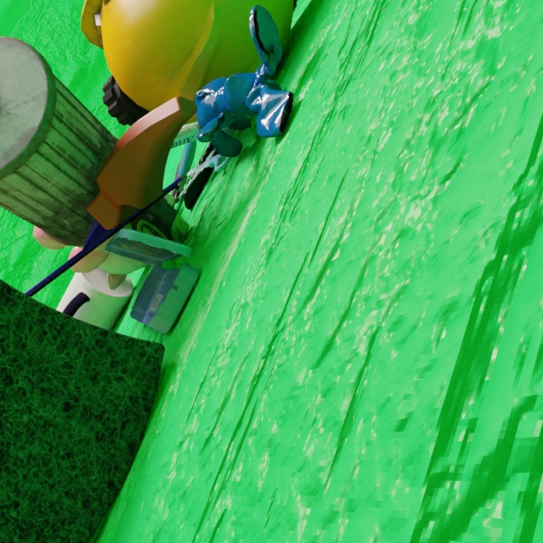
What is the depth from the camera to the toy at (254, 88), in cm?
69.4
